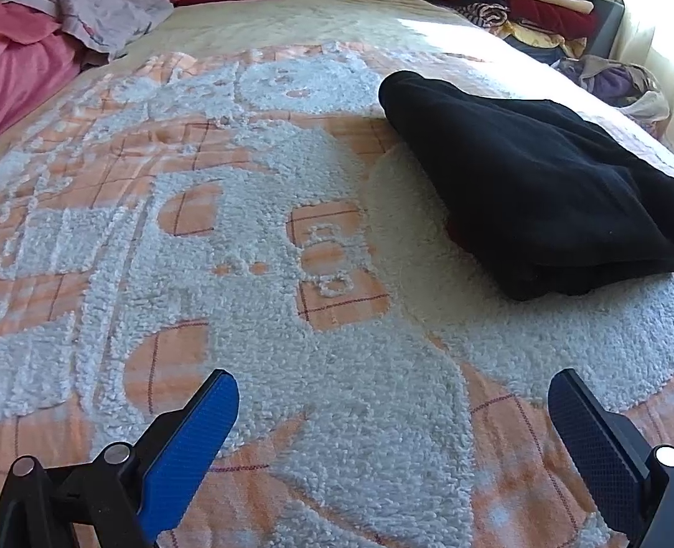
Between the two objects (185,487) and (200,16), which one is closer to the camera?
(185,487)

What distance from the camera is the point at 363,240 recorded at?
234 mm

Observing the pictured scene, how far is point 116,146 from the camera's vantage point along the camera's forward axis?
1.023ft

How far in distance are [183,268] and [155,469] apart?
0.16 metres

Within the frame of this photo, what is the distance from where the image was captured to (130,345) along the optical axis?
174 millimetres

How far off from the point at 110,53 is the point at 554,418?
33.26 inches

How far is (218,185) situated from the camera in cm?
27.0

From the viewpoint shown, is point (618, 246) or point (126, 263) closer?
point (618, 246)

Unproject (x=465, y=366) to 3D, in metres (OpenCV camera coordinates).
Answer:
(0.059, 0.044, 0.169)

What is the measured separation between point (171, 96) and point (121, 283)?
30.9 centimetres

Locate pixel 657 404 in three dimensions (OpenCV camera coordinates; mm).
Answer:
(180, 77, 153)

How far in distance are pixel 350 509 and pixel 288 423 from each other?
0.04 metres

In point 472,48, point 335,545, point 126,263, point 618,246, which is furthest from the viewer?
point 472,48

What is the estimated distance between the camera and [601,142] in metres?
0.24

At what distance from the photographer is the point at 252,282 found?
0.21 metres

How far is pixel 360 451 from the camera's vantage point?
0.14m

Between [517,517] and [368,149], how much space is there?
0.29m

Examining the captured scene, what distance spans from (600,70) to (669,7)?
0.58m

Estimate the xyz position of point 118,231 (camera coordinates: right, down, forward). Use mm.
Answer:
(-151, -28, 232)

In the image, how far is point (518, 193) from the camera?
0.613 feet

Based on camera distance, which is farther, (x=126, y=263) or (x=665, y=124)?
(x=665, y=124)

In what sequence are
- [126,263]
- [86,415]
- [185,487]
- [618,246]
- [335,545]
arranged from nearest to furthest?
[185,487] < [335,545] < [86,415] < [618,246] < [126,263]

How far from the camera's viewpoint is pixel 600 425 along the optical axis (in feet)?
0.23
